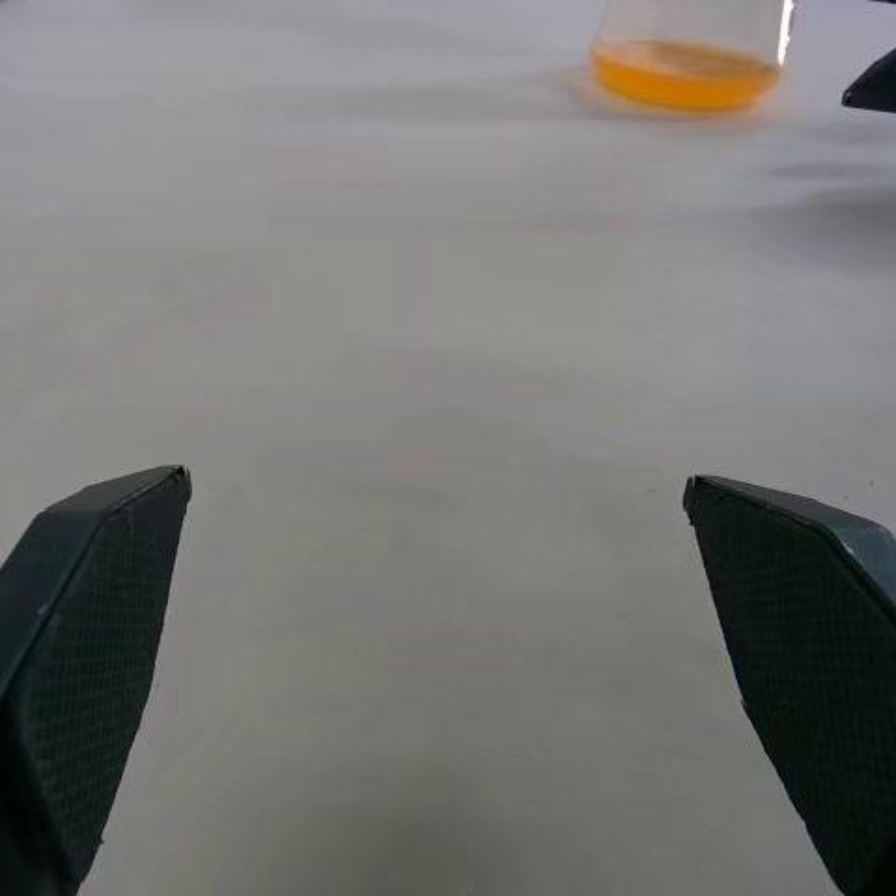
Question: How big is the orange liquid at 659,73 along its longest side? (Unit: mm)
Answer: Around 89 mm.

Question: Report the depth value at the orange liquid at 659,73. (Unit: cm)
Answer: Around 36.5 cm.

